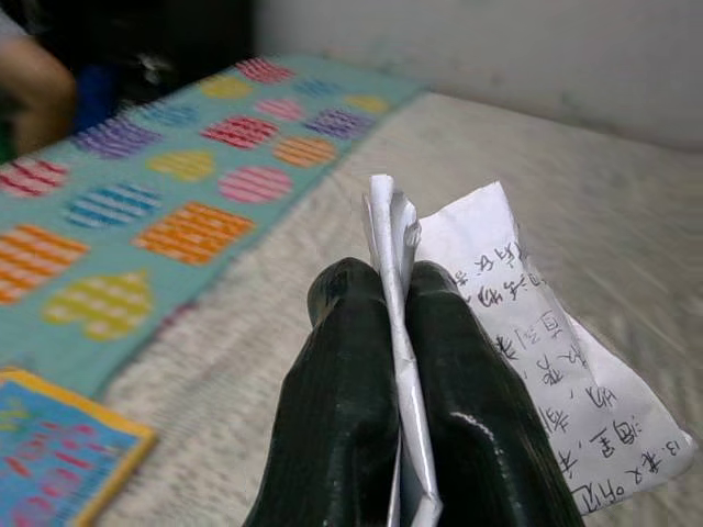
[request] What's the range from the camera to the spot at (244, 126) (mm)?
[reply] I'd estimate 966 mm.
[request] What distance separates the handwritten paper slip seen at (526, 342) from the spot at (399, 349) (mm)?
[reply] My estimate is 58 mm.
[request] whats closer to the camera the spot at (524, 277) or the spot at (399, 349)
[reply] It looks like the spot at (399, 349) is nearer.
